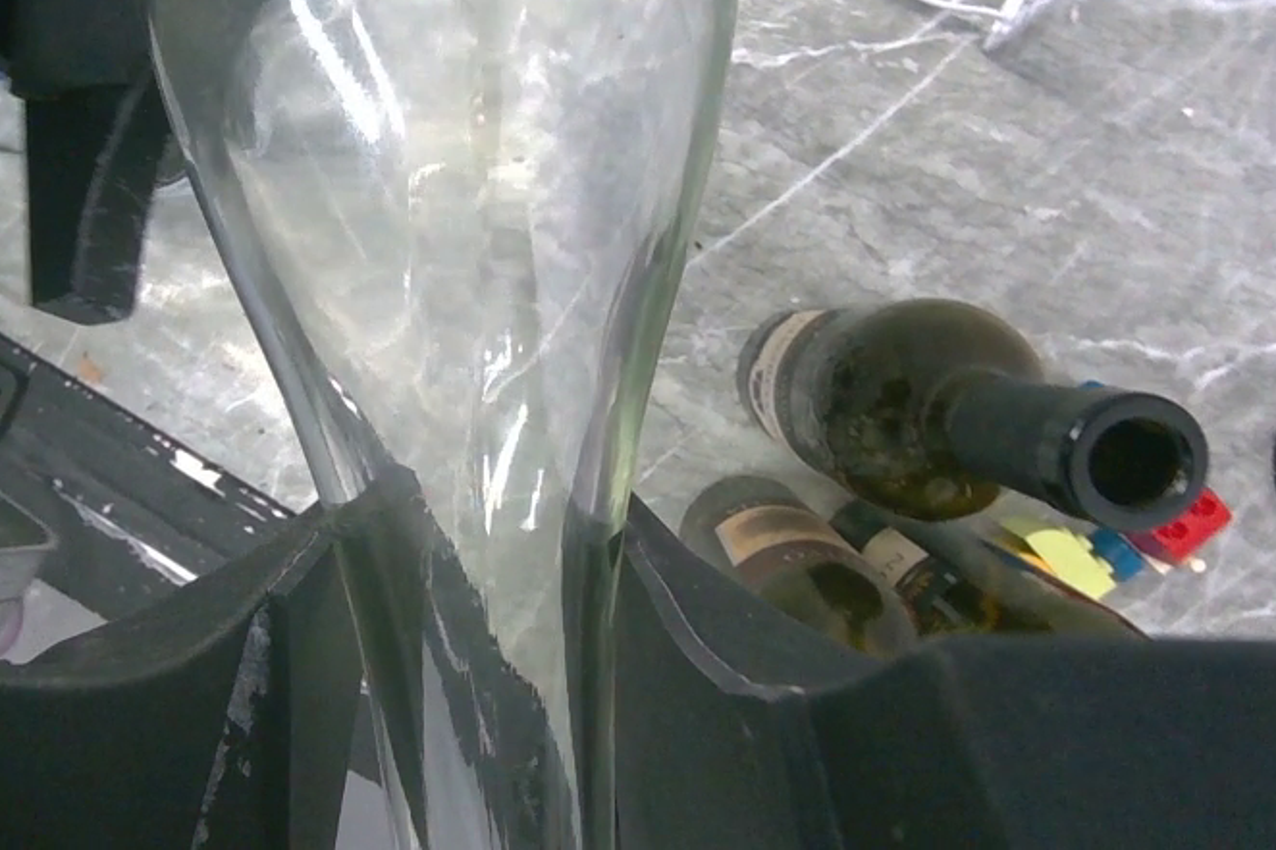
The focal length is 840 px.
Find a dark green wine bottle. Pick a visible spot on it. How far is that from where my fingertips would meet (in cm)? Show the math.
Where the fingertips would meet: pixel (483, 489), depth ≈ 14.9 cm
Dark green wine bottle: pixel (895, 388), depth ≈ 25.7 cm
Forward = object depth - fingertip depth = 25.7 - 14.9 = 10.8 cm
Right of the fingertips ≈ 12.3 cm
Down from the fingertips ≈ -1.7 cm
Distance = sqrt(forward^2 + right^2 + down^2) = sqrt(10.8^2 + 12.3^2 + (-1.7)^2) = 16.5 cm
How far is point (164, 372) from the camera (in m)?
0.500
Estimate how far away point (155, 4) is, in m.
0.151
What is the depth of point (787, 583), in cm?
30.3
